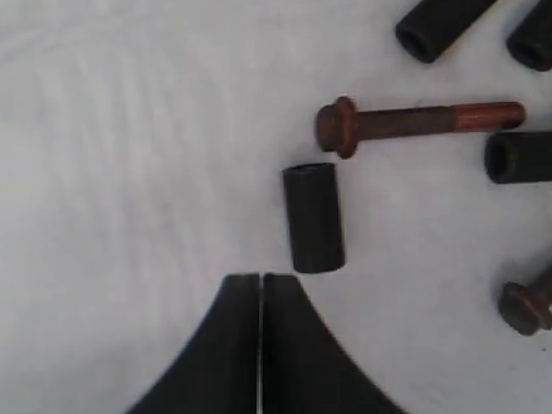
range the spot at pixel x=258, y=190 to the lone sleeve at x=313, y=217	0.026m
the spot at pixel x=68, y=318 distance from lens	0.195m
the lone sleeve at x=313, y=217 depth from viewpoint	0.185m
distance from camera to the spot at pixel x=516, y=117	0.199m
depth to the spot at pixel x=99, y=120	0.188m
camera range to the spot at pixel x=4, y=132	0.183m
the spot at pixel x=404, y=246 z-depth	0.216m
the spot at pixel x=258, y=190 observed depth	0.202m
